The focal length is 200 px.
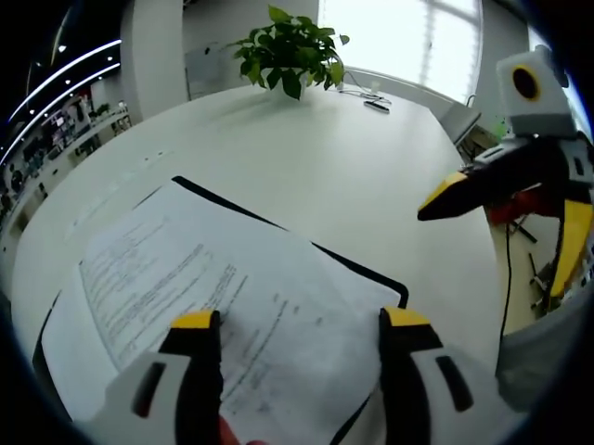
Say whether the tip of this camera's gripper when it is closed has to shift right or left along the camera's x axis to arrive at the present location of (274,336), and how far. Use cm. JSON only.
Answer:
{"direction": "left", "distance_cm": 1.9}

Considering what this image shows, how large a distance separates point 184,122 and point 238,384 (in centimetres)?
62.2

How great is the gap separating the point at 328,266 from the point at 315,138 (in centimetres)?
27.5

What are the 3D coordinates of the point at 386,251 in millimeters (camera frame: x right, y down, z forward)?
(83, 28, 172)

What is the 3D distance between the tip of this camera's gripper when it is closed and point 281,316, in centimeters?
1.5

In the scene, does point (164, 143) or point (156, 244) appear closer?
point (156, 244)

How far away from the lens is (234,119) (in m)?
0.434

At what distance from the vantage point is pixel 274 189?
0.227 m

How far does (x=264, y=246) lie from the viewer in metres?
0.157

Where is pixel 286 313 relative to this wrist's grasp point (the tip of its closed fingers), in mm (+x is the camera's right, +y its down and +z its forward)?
(-12, 2, 3)

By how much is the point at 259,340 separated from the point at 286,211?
0.426 feet

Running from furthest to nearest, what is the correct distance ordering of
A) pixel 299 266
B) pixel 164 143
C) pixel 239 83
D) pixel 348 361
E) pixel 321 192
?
pixel 239 83, pixel 164 143, pixel 321 192, pixel 299 266, pixel 348 361

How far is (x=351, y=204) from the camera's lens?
0.706 feet

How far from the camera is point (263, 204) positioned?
20.8cm

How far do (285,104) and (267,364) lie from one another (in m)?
0.656

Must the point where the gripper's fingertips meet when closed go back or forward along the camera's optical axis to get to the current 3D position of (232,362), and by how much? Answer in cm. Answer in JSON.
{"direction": "back", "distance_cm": 2.3}

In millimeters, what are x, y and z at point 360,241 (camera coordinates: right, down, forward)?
(58, 18, 179)

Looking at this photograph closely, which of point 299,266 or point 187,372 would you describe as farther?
point 299,266

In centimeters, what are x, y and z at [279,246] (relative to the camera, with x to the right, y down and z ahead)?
(-1.6, 1.9, 15.8)

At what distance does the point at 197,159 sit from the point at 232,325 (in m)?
0.270

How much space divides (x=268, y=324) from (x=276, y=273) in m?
0.039

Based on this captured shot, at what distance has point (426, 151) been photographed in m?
0.364

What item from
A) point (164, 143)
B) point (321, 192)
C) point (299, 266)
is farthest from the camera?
point (164, 143)

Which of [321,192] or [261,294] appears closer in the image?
[261,294]

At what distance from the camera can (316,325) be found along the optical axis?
11.3 cm

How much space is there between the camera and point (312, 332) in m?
0.110

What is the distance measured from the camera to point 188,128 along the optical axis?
1.333 ft
